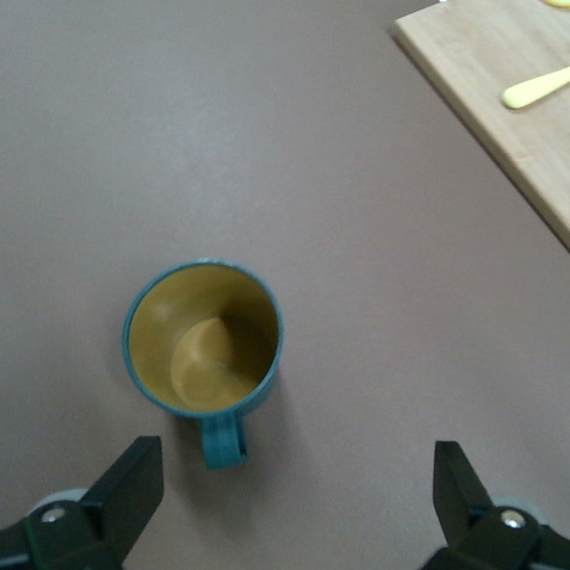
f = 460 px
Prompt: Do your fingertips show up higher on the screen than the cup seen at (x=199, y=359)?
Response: No.

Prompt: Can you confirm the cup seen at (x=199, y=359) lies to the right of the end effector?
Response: no

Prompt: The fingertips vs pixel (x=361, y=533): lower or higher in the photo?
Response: Higher.

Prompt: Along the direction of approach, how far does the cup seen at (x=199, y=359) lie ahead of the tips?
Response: 16.2 centimeters.

